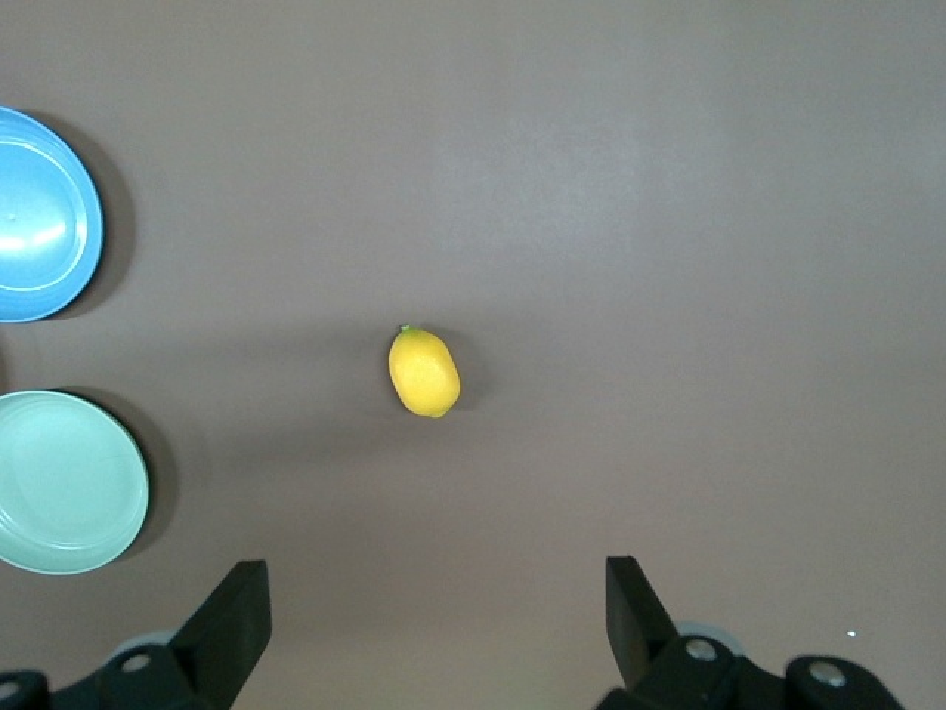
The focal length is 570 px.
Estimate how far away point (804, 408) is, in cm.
59.2
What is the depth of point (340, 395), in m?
0.587
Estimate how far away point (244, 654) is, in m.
0.132
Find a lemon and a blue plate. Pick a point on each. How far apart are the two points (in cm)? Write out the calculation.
Lemon: pixel (423, 373), depth ≈ 52.3 cm
Blue plate: pixel (46, 215), depth ≈ 54.3 cm
Gap in the image plane ≈ 39.4 cm
Depth gap = 54.3 - 52.3 = 2.0 cm
Total distance = sqrt(gap in the image plane^2 + depth gap^2) = sqrt(39.4^2 + 2.0^2) = 39.5 cm
